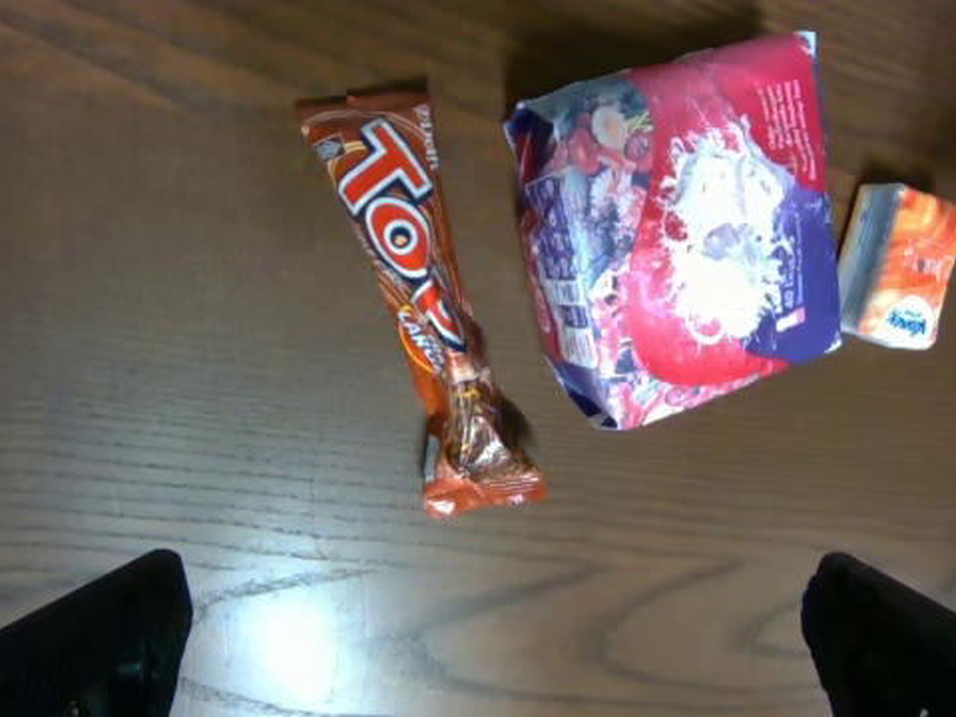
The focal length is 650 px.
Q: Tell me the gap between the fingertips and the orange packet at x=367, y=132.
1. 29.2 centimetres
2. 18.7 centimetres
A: 2
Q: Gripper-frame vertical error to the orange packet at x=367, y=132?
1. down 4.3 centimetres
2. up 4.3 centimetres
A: 2
